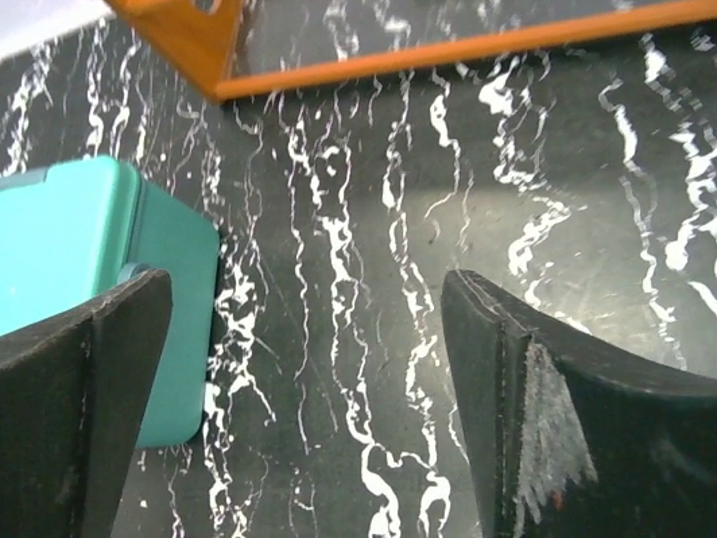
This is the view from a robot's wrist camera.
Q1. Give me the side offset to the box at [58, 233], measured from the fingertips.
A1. 19.1 centimetres to the left

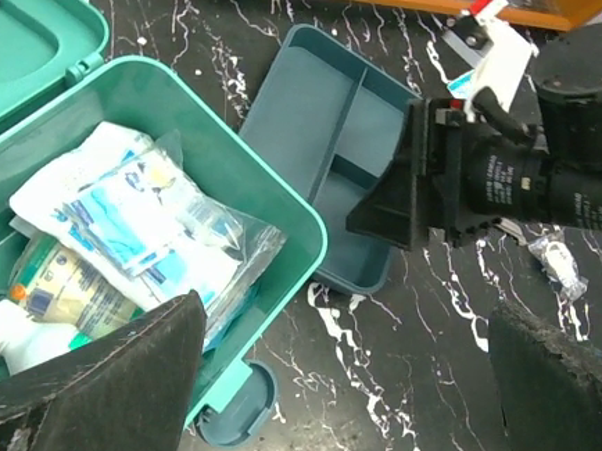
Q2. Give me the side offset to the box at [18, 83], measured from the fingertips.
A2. 16.7 centimetres to the left

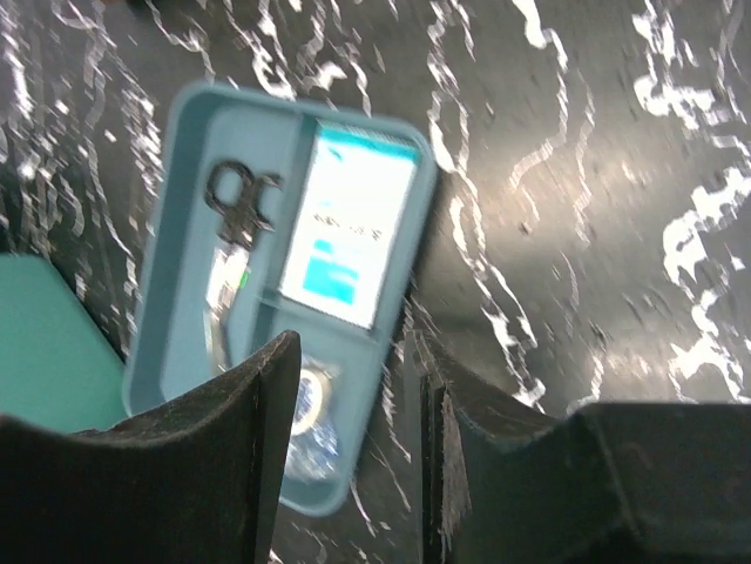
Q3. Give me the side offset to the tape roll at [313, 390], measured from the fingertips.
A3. 2.7 centimetres to the left

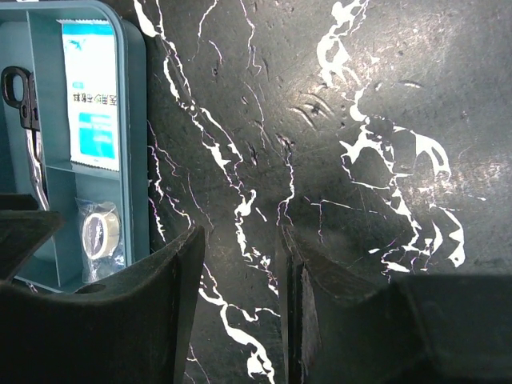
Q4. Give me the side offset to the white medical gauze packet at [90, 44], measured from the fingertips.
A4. 10.6 centimetres to the left

